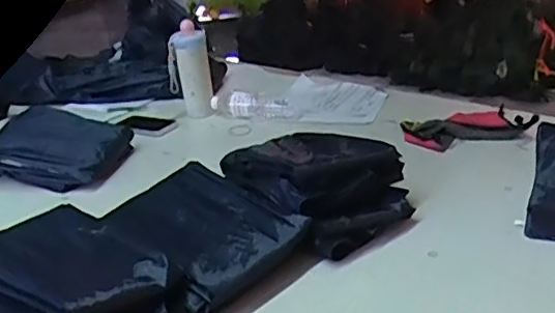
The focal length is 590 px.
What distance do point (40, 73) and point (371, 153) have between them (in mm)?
1107

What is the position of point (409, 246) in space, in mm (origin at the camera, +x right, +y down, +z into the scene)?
(196, 133, 870)

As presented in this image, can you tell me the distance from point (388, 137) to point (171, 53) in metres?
0.565

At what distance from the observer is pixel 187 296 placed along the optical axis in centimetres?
74.8

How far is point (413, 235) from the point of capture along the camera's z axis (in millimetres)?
885

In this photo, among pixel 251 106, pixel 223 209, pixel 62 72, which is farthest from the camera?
pixel 62 72

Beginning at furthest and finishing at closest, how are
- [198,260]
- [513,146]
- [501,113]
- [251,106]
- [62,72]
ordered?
[62,72], [251,106], [501,113], [513,146], [198,260]

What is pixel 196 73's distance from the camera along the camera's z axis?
1437mm

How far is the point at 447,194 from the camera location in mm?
970

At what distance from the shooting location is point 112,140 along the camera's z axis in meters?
1.244

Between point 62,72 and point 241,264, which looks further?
point 62,72

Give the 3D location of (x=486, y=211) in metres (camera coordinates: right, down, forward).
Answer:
(0.327, 0.087, 0.921)

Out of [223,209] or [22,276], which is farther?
[223,209]

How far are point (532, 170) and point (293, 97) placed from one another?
2.183ft

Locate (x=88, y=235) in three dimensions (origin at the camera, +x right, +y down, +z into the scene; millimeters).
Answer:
(-255, 107, 792)

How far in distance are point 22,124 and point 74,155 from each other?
179 millimetres

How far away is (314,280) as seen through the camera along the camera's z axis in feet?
2.691

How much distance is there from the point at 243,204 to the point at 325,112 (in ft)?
1.858

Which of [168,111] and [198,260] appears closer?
[198,260]

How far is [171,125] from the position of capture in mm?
1431

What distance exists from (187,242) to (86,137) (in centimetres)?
54.6

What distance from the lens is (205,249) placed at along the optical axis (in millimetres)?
799

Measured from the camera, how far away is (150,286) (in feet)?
2.321
